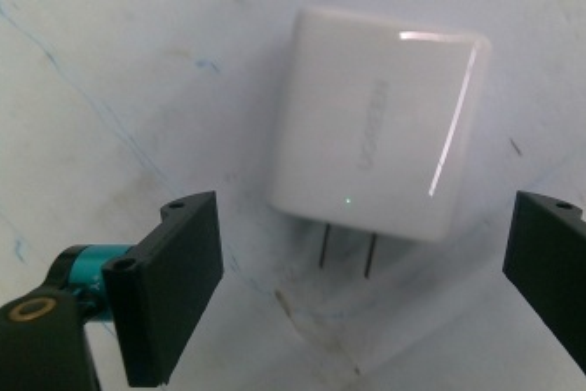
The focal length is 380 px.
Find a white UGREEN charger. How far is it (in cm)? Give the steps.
Location: (384, 81)
Endpoints: (360, 227), (395, 22)
Apparent span = √((395 − 360)² + (227 − 22)²) = 208 px
Real span ≈ 4.5 cm
Depth = focal length × real span ÷ apparent span = 380 × 4.5 ÷ 208 = 8.2 cm
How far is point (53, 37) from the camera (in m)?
0.118
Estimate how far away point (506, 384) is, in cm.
11.8
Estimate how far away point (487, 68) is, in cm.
10.8
